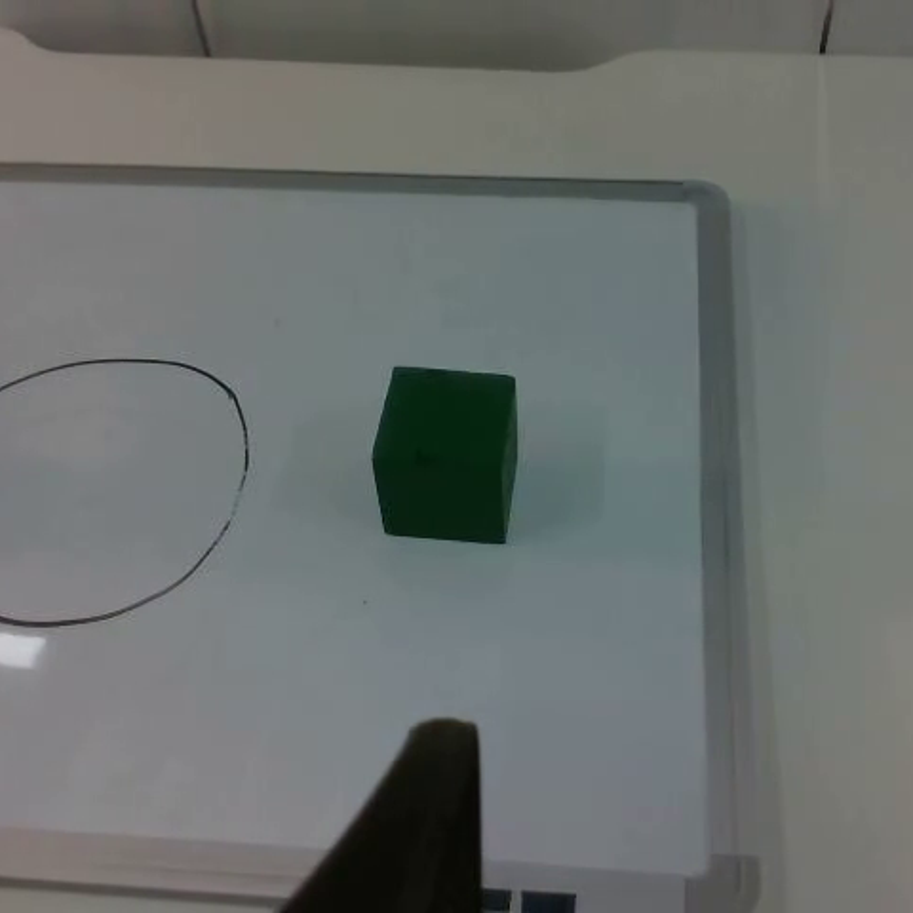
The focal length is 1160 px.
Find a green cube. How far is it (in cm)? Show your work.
Position in the image: (446, 455)
Edges: (438, 540), (452, 369)
Apparent size = sqrt((452 - 438)**2 + (540 - 369)**2) = 172 px
True size ~ 6.9 cm
Distance = focal length * true size / apparent size = 1160 * 6.9 / 172 = 46.5 cm
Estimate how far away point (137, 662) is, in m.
0.438
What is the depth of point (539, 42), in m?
0.735
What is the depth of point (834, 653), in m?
0.436
